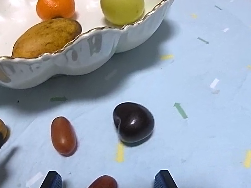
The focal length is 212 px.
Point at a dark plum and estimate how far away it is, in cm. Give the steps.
Pixel: (134, 126)
Opposite edges: (115, 129), (152, 115)
Span in pixels = √((152 - 115)² + (129 - 115)²) = 40 px
Physical span ≈ 2.6 cm
Depth = focal length × physical span / span in pixels = 212 × 2.6 / 40 = 13.8 cm
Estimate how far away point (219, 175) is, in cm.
12.7
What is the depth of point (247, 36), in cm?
21.7
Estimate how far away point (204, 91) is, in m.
0.171
